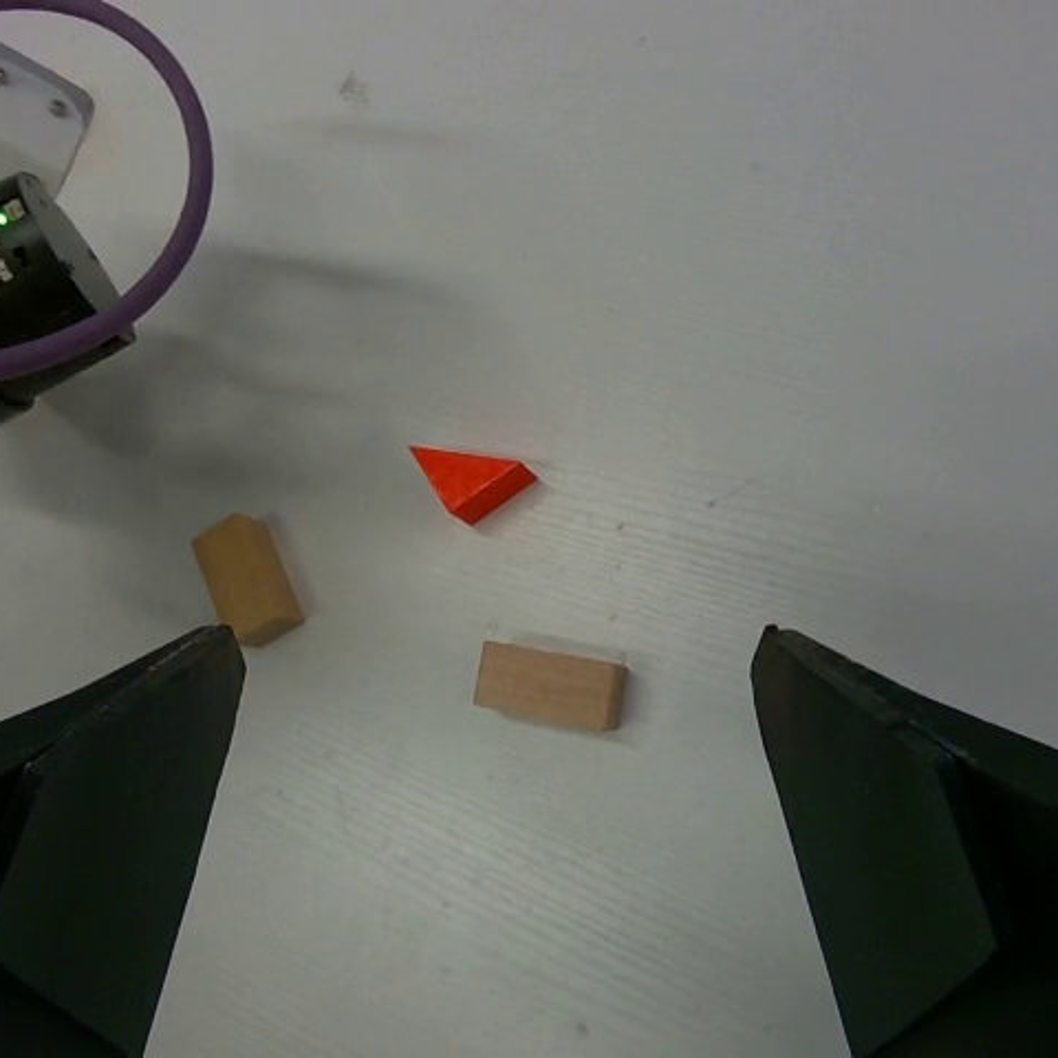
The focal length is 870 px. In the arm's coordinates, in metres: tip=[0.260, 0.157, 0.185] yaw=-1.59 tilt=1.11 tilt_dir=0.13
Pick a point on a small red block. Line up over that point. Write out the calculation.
Small red block: pixel (470, 483)
Going straight down, the gripper lands at: (643, 690)
Gap right in the picture ~ -0.059 m
Gap up in the picture ~ 0.078 m
Picture right, in the arm's axes = (cos(yaw), sin(yaw)) = (cos(-1.59), sin(-1.59)) = (-0.019, -1.000)
Picture up, in the arm's axes = (-sin(yaw), cos(yaw)) = (1.000, -0.019)
Move = gap right * picture right + gap up * picture up = -0.059 * (-0.019, -1.000) + 0.078 * (1.000, -0.019) = (0.079, 0.058) m
Goal = tip + move = (0.260, 0.157) + (0.079, 0.058) = (0.339, 0.215) m
Distance to move = sqrt(0.079**2 + 0.058**2) = 0.098 m
Lined up to begin with (within 0.02 m)? 0.098 >= 0.02, so no
